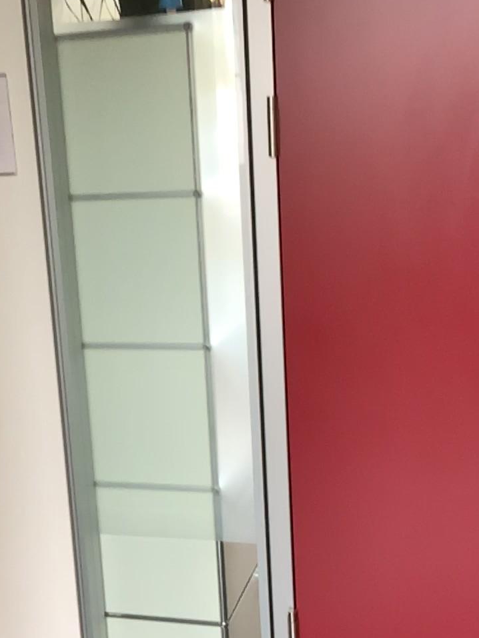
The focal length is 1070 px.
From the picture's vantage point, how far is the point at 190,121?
233 centimetres

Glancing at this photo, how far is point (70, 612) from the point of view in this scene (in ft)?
8.44

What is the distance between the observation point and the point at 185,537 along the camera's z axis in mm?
2550

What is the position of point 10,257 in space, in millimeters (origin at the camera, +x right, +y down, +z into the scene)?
(-512, -139, 2374)

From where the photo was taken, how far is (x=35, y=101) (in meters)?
2.31

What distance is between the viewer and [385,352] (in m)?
2.23

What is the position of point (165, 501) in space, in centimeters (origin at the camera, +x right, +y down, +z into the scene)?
(-18, 44, 254)

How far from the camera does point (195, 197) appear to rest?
2.36 m

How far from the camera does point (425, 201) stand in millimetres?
2146

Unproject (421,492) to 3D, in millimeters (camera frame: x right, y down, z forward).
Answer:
(383, 367, 2281)

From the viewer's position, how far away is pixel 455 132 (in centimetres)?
210

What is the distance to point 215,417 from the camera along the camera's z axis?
95.8 inches

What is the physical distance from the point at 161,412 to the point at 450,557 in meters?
0.73
